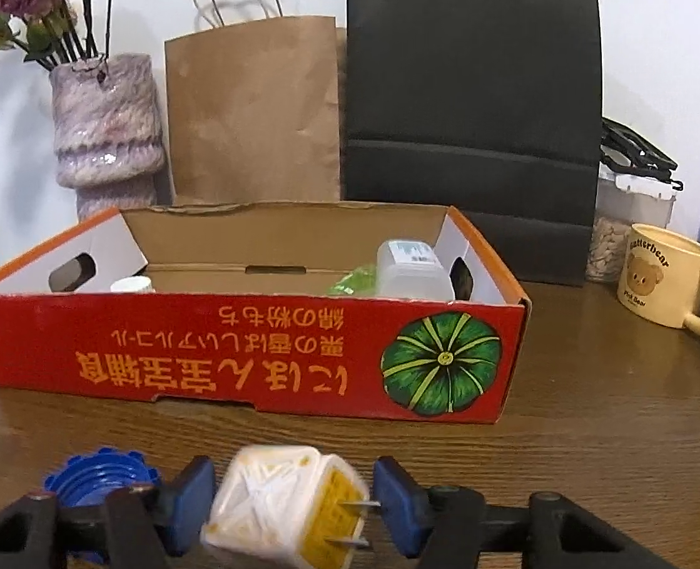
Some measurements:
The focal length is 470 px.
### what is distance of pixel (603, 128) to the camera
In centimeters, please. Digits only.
41.9

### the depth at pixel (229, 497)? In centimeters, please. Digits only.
11.3

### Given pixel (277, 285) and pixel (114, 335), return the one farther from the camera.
pixel (277, 285)

